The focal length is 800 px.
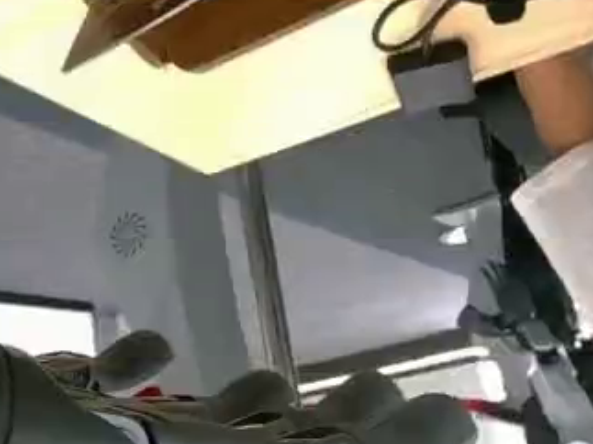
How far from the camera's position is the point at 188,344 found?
1.447m

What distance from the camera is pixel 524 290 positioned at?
1.971m

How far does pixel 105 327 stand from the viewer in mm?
4279

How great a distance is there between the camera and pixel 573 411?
6.073 feet
